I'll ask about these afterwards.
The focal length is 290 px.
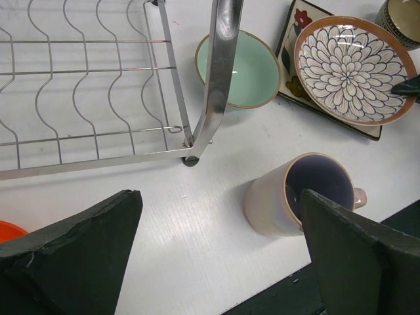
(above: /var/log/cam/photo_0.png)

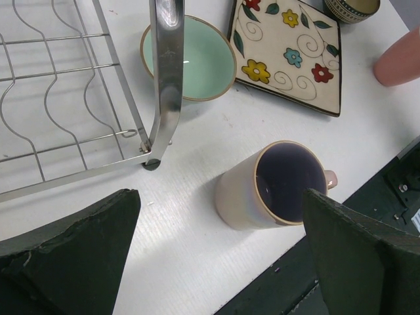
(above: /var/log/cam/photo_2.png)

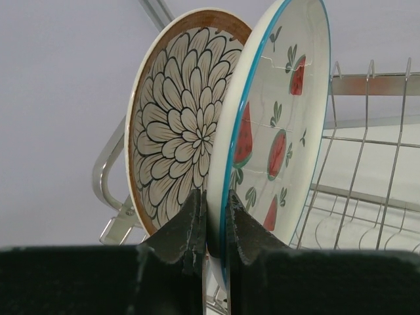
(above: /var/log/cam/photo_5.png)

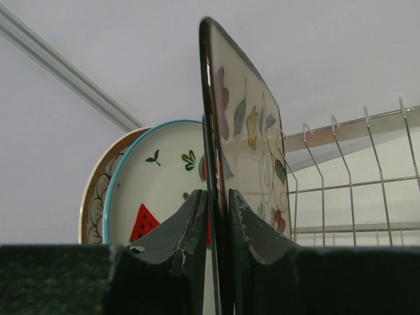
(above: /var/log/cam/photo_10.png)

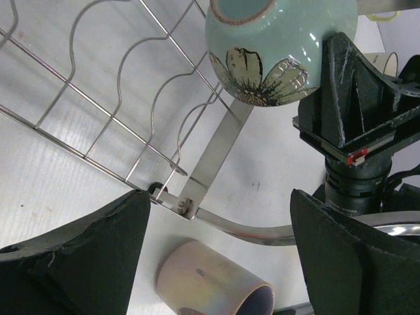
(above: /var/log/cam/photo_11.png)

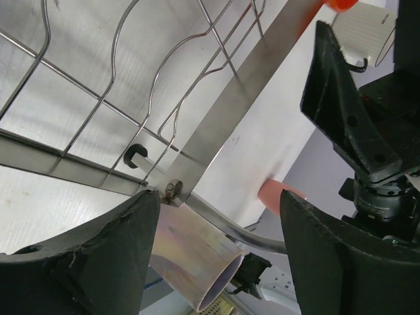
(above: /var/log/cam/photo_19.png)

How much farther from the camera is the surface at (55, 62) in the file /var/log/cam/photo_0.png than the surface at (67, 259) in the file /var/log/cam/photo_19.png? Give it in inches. 12.6 inches
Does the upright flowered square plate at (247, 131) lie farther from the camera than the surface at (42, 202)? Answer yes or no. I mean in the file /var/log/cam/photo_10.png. no
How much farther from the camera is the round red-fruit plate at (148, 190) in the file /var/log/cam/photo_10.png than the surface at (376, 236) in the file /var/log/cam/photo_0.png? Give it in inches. 5.6 inches
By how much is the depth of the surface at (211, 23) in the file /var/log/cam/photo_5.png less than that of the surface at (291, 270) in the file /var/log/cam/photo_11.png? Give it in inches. 16.3 inches
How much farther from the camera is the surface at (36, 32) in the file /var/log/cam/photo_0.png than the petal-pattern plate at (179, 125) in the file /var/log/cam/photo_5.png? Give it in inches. 6.7 inches
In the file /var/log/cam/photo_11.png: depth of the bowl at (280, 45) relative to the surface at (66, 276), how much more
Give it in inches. 4.7 inches
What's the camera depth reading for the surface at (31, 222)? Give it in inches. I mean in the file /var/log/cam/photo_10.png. 16.1 inches
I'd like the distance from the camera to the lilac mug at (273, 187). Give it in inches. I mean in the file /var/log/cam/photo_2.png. 14.5 inches
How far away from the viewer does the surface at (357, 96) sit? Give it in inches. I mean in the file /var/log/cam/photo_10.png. 22.6 inches
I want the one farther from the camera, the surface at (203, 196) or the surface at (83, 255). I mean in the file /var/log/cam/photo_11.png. the surface at (203, 196)
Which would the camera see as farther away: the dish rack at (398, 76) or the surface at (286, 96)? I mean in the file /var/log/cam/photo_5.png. the dish rack at (398, 76)
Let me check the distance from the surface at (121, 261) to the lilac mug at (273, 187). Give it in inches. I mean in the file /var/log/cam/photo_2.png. 10.6 inches
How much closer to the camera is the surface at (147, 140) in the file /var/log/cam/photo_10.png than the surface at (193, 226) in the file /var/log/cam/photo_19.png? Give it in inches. 4.2 inches
